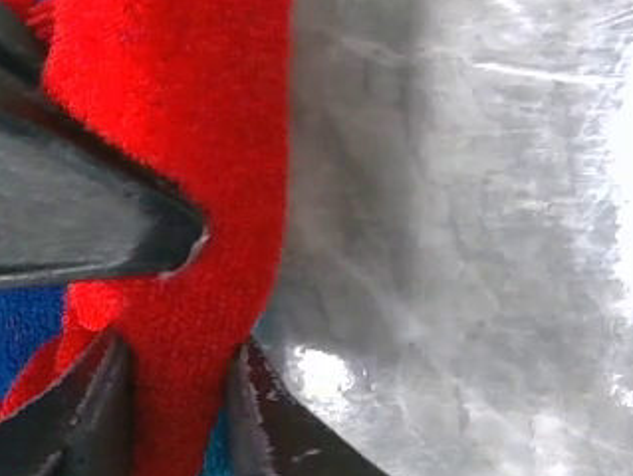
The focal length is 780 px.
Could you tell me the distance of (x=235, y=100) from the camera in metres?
0.126

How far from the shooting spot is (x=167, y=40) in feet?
0.392

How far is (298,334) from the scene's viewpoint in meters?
0.160

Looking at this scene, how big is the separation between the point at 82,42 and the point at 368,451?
100 millimetres

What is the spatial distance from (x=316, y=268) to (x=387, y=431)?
38mm

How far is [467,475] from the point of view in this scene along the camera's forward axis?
0.163m

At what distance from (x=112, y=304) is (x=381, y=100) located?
6.0cm

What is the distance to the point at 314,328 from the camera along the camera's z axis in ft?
0.521

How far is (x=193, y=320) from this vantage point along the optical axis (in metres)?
0.132

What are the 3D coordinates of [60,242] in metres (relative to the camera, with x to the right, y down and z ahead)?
(-0.041, 0.001, 0.121)

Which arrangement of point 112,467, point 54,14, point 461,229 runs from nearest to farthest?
point 112,467 < point 54,14 < point 461,229

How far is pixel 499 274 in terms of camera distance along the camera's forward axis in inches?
5.85

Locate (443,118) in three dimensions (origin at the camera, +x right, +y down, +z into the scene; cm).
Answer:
(2.2, -2.1, 14.2)

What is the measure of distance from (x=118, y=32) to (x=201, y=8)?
1.3cm

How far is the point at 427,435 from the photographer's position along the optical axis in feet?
0.530

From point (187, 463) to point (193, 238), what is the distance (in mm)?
42

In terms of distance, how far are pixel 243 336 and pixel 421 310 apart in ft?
0.121

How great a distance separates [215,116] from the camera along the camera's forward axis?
12.5cm

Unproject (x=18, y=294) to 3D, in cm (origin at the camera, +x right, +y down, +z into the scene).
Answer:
(-6.5, 1.2, 16.4)

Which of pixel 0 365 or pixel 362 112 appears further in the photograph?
pixel 0 365

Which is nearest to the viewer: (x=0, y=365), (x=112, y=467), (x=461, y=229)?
(x=112, y=467)

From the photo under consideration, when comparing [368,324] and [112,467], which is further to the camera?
[368,324]

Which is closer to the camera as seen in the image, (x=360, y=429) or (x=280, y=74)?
(x=280, y=74)
